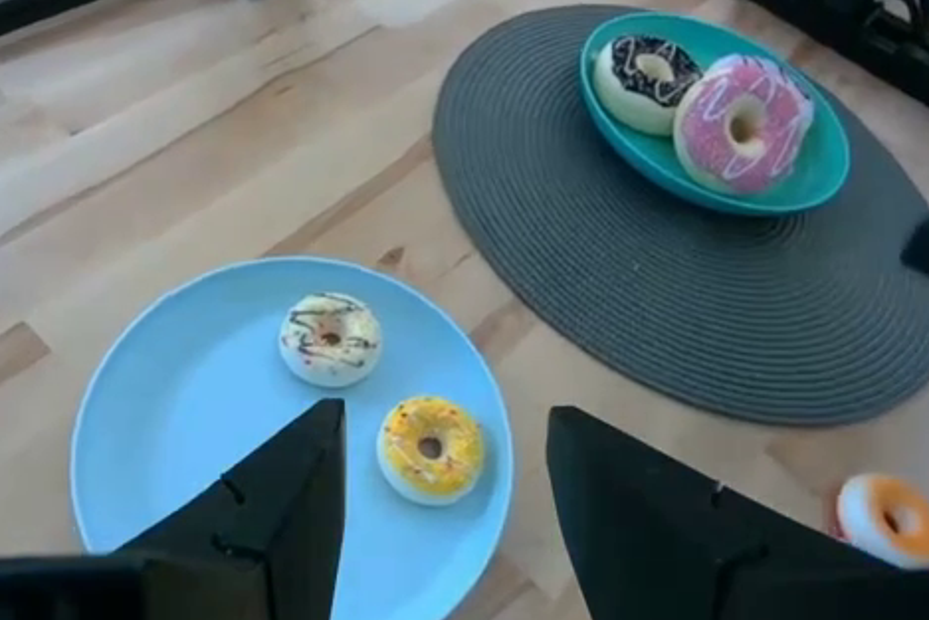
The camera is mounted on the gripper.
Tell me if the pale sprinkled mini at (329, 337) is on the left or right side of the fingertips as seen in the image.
left
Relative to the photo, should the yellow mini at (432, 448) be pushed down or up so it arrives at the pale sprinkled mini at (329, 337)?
up
